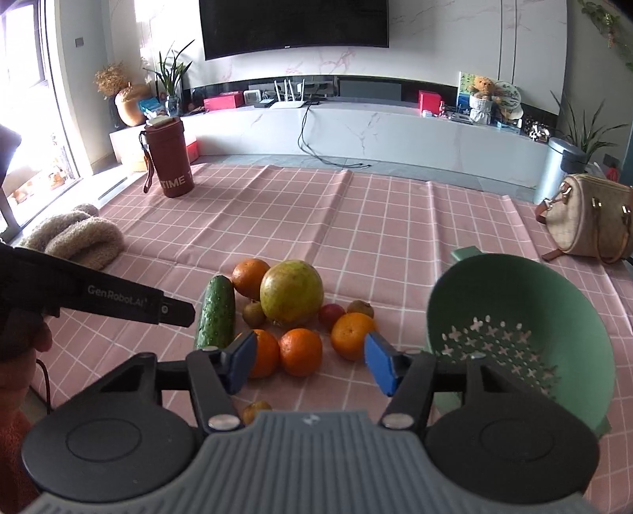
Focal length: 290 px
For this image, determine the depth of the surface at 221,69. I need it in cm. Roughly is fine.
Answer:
Approx. 167 cm.
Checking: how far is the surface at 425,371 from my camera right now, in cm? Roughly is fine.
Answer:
Approx. 8 cm.
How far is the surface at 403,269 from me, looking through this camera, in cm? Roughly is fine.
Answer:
Approx. 36 cm.
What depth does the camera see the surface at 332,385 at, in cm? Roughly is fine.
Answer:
Approx. 25 cm.
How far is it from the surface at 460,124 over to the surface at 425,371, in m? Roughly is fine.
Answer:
Approx. 1.69 m.
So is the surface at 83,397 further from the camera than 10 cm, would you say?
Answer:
No.
